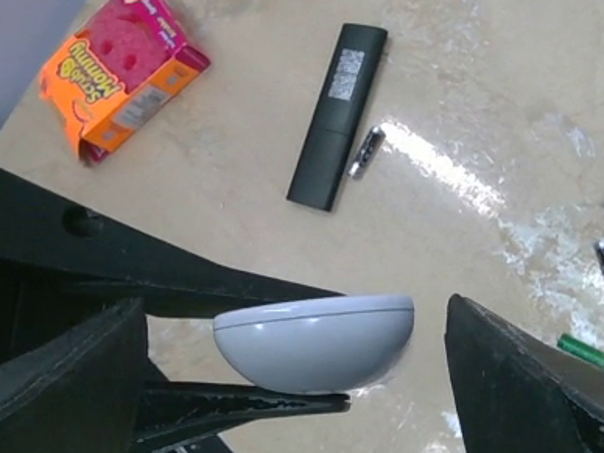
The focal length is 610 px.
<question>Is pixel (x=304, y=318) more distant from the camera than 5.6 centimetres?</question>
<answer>yep</answer>
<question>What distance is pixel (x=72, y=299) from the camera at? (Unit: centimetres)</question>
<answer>Its depth is about 16.7 centimetres.</answer>
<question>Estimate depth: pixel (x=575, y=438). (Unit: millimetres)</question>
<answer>Around 79 millimetres.</answer>
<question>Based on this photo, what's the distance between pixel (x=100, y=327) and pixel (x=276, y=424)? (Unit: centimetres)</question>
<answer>Around 38.0 centimetres.</answer>
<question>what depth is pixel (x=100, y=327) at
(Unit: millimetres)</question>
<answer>Somewhere near 119 millimetres.</answer>
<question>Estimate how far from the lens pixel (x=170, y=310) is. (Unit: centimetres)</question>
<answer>That's 17.5 centimetres.</answer>
